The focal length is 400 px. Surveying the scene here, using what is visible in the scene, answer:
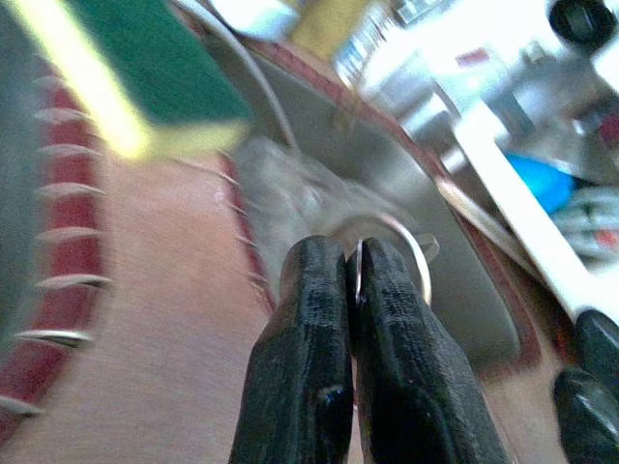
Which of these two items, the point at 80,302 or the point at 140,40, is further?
the point at 140,40

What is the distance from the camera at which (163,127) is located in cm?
16.5

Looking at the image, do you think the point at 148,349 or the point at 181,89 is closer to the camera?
the point at 148,349

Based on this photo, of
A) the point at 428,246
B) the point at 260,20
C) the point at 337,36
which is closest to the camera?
the point at 260,20

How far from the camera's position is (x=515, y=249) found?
51.3 cm

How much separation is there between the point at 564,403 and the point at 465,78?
470mm

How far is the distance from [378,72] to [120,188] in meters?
0.377

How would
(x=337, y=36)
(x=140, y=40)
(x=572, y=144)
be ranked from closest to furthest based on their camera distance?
(x=140, y=40) < (x=337, y=36) < (x=572, y=144)

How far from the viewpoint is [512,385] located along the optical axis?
322 millimetres

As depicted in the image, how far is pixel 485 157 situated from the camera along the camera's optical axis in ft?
1.755

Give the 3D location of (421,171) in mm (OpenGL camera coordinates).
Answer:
(156, 83, -560)

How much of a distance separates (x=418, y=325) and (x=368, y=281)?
16 millimetres

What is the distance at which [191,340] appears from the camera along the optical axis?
140mm

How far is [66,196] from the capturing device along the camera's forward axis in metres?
0.148

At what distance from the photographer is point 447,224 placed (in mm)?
543

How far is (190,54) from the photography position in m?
0.202

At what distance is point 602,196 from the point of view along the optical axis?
1.770 ft

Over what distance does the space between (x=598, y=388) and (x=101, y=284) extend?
0.659 feet

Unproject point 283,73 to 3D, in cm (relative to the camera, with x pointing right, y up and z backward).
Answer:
(-2.9, 15.6, -38.9)

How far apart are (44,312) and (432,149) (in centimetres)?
56.8

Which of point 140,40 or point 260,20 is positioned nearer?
point 140,40

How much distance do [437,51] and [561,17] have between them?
0.186 m

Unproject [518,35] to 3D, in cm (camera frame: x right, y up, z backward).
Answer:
(29.0, 27.3, -54.4)
